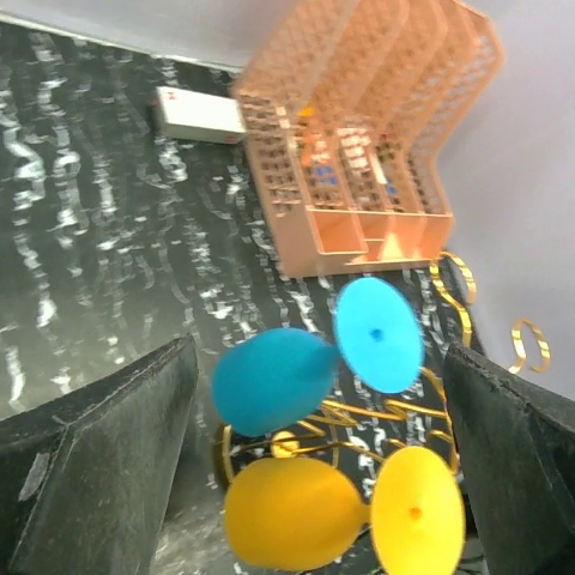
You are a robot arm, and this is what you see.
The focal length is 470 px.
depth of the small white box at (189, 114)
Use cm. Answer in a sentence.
From where the picture was taken, the small white box at (189, 114) is about 61.2 cm away.

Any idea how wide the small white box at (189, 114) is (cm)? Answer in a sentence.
The estimated width of the small white box at (189, 114) is 6.2 cm.

